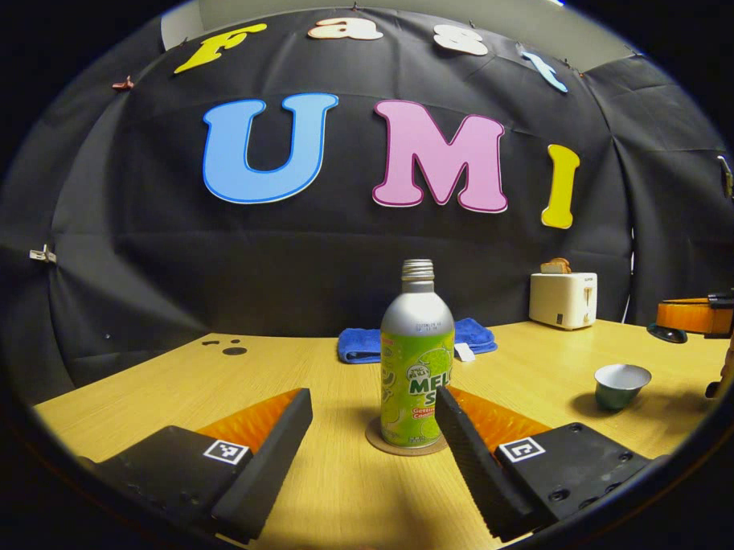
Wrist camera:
Q1. Is the width of the melon soda bottle smaller than 10cm?
(A) Yes (B) No
A1. (A)

Q2. the move from the round coaster at pixel (405,445) to the melon soda bottle at pixel (416,365) in camera left/right, up/down, forward/back?
(A) 0.3cm to the right, 8.9cm up, 0.6cm back (B) 0.3cm to the right, 8.9cm down, 0.6cm back
A2. (A)

